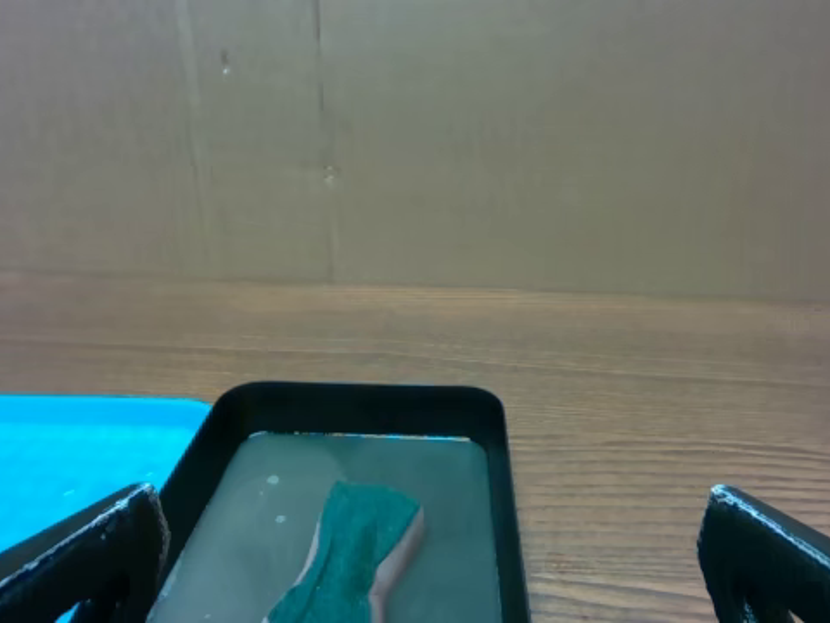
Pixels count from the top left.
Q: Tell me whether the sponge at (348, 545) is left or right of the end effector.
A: left
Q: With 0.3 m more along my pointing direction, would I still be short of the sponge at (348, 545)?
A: nope
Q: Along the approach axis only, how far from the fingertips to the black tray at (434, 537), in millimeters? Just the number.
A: 161
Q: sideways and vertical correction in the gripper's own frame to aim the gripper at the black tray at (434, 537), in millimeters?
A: 2 to the right, then 175 down
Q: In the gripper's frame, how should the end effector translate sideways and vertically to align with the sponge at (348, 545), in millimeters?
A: 40 to the left, then 148 down
